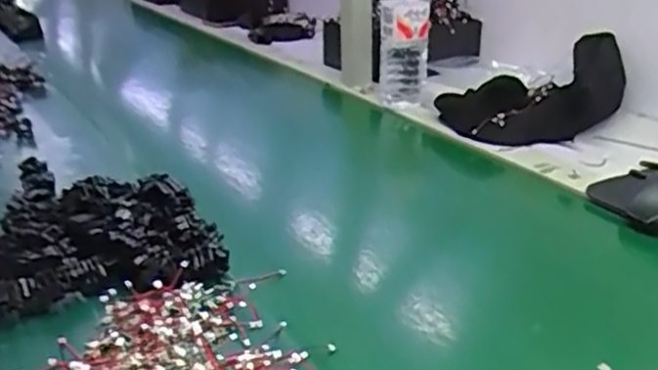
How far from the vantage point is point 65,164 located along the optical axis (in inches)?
33.94

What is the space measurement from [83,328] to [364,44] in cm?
78.3

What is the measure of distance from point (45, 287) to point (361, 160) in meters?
0.725

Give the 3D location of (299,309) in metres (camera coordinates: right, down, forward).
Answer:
(-0.058, 0.246, 1.357)

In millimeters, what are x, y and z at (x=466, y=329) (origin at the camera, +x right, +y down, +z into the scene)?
(276, 288, 1370)

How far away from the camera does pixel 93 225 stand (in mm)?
605

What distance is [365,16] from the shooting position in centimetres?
117.9

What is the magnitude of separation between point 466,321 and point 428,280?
11.2 cm

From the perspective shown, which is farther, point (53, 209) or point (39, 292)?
point (53, 209)

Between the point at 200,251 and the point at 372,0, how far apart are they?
73.2 centimetres

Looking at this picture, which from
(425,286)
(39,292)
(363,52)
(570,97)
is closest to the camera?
(39,292)

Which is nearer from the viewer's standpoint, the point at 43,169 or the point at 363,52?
the point at 43,169

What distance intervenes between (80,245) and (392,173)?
2.211 feet

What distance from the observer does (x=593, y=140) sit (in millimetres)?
913

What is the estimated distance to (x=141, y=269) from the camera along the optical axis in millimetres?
569

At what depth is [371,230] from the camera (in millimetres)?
1282

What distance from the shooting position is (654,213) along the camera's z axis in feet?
2.254

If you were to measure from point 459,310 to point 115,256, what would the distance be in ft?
2.957

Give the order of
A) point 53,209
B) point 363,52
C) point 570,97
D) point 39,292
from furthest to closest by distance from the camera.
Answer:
point 363,52 > point 570,97 > point 53,209 > point 39,292

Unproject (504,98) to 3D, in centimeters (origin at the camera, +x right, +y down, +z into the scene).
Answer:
(24.7, -12.1, 96.4)

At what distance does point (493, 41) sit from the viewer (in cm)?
137.0

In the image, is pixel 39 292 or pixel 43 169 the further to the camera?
pixel 43 169

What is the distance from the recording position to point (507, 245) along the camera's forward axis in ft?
4.183
